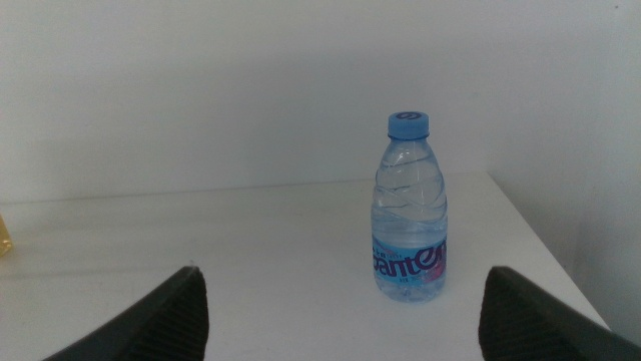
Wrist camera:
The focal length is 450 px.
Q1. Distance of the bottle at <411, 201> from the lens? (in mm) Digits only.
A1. 368

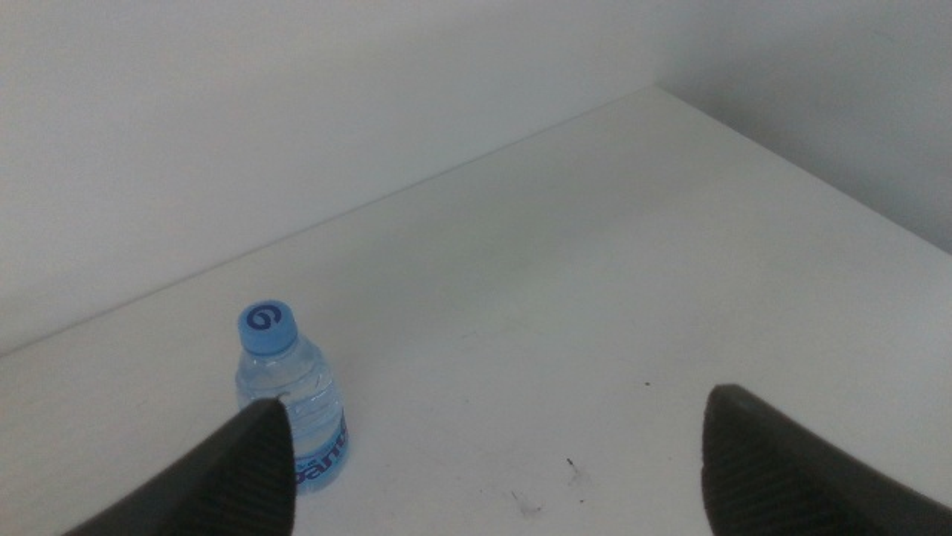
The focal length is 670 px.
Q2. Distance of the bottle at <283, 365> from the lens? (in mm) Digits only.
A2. 396

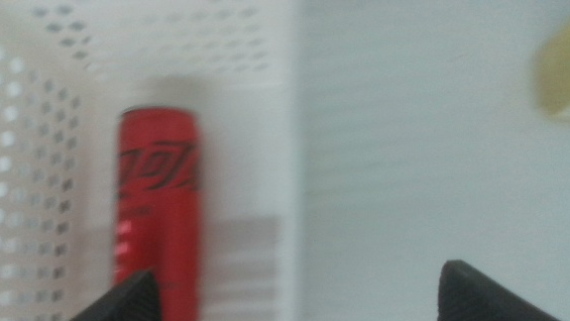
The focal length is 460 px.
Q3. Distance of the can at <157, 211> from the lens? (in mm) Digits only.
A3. 269

